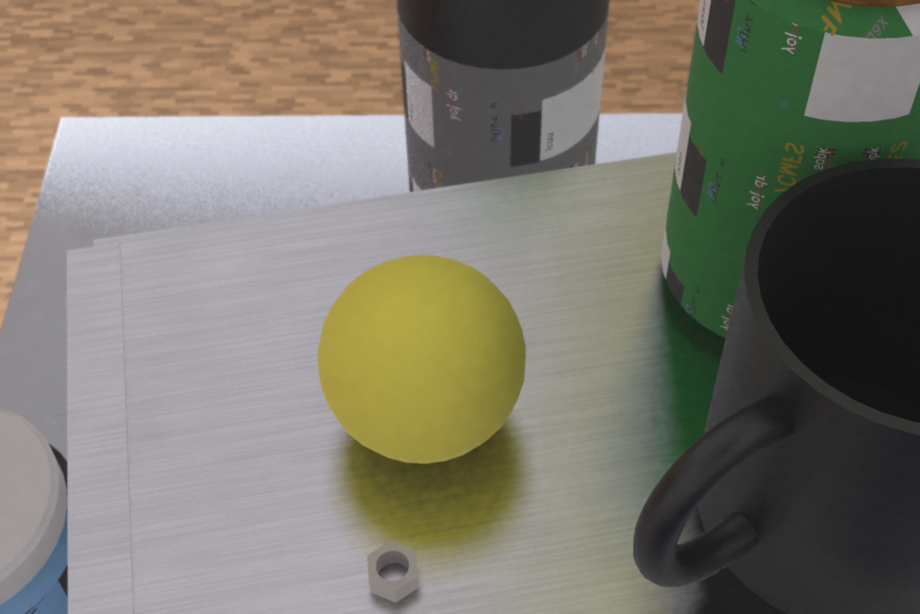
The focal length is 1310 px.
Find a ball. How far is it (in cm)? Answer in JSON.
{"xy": [421, 359], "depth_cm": 32.9}
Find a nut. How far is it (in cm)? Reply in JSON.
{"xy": [386, 558], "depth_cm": 34.8}
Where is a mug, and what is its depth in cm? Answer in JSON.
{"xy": [826, 446], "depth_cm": 28.3}
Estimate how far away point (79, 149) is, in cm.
71.4
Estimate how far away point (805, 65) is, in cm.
30.4
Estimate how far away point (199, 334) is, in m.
0.400
